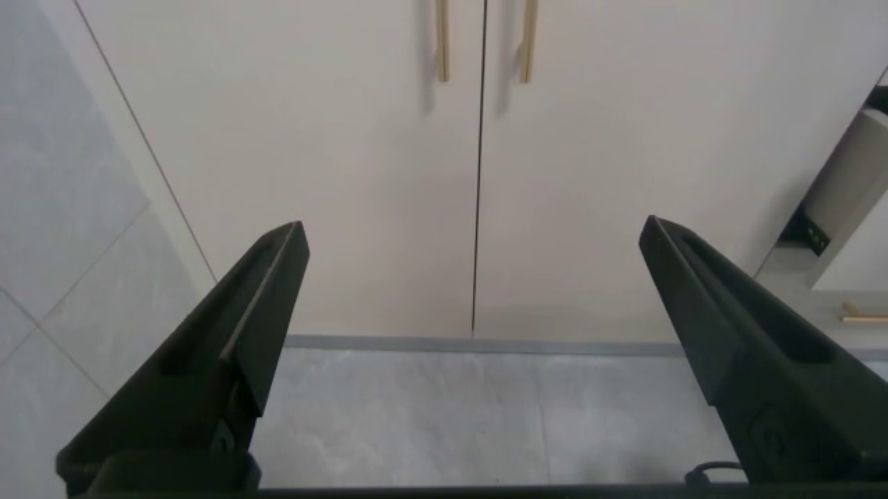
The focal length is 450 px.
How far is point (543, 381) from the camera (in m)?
0.818
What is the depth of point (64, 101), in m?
0.456
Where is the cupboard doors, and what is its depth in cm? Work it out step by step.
Pixel: (626, 139)
Edges: (482, 171), (819, 171)
Size in the image = 819 − 482 = 337 px
Real size ≈ 39.1 cm
Depth = focal length × real size ÷ size in the image = 450 × 39.1 ÷ 337 = 52.2 cm
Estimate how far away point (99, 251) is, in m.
0.512
